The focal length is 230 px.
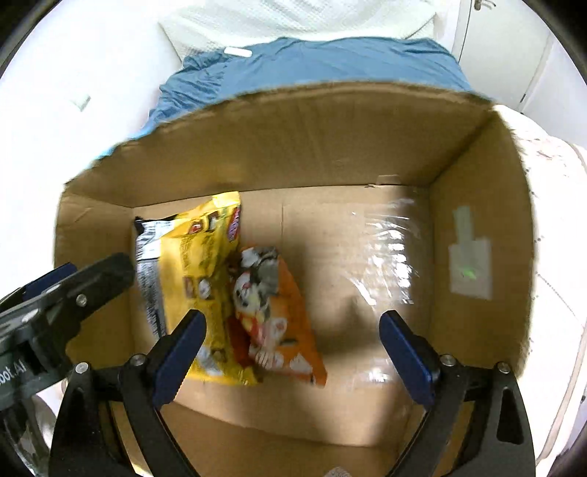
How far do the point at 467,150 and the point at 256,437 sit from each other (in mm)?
275

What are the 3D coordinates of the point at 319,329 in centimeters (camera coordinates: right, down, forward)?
(2.0, 6.1, 16.0)

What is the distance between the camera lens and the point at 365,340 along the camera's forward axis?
0.15 m

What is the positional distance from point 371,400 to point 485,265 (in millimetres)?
139

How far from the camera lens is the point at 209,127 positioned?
0.09m

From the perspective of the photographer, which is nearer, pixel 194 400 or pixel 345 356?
pixel 345 356

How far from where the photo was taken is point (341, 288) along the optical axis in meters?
0.16

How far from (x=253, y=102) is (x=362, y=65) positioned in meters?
0.95

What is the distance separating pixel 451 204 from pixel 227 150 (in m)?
0.13

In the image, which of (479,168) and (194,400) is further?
(194,400)

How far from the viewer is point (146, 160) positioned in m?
0.11

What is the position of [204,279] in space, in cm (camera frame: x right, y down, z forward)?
(-6.2, 2.2, 14.9)

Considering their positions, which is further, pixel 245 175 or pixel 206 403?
pixel 206 403

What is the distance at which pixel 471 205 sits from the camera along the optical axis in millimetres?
87

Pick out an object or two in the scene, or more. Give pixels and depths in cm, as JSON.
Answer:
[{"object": "blue sheet", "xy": [293, 62], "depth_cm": 73.5}, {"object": "open cardboard box", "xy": [476, 206], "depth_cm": 8.2}]

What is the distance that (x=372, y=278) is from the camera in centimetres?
15.3

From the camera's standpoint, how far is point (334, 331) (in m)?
0.16

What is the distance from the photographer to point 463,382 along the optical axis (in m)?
0.05
